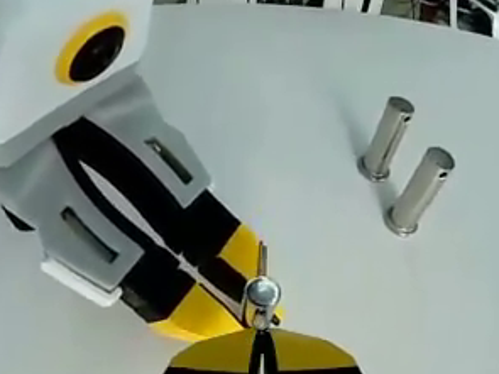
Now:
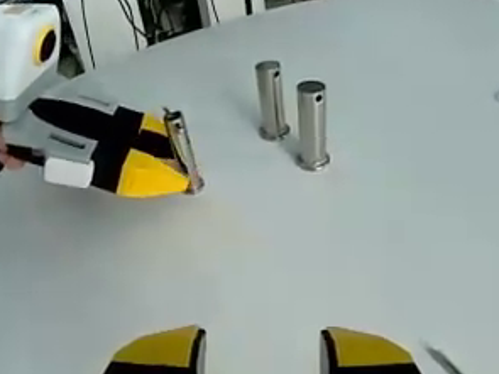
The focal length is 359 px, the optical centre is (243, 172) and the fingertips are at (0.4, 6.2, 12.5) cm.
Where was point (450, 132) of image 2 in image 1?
out of view
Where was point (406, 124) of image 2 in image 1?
[498, 221]
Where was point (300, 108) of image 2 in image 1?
[419, 171]
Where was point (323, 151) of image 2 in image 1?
[416, 220]
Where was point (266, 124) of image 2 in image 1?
[368, 157]
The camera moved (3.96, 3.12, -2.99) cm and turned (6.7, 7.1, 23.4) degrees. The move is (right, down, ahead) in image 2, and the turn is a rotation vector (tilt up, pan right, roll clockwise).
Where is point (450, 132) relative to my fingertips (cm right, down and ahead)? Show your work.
Match in image 1: out of view, so can't triangulate
Depth ≈ 28.0 cm
Right of the camera ≈ 18.4 cm
Down from the camera ≈ -3.5 cm
Offset = (right, down, depth) - fingertips = (18.4, -3.5, 28.0) - (0.4, 6.2, 12.5) = (18.0, -9.7, 15.5) cm
Between the fingers? no
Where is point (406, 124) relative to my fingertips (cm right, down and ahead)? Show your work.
Match in image 1: (498, 221)
Lens distortion: too large to triangulate
Depth ≈ 29.8 cm
Right of the camera ≈ 14.7 cm
Down from the camera ≈ -4.3 cm
Offset = (right, down, depth) - fingertips = (14.7, -4.3, 29.8) - (0.4, 6.2, 12.5) = (14.3, -10.5, 17.3) cm
Between the fingers? no
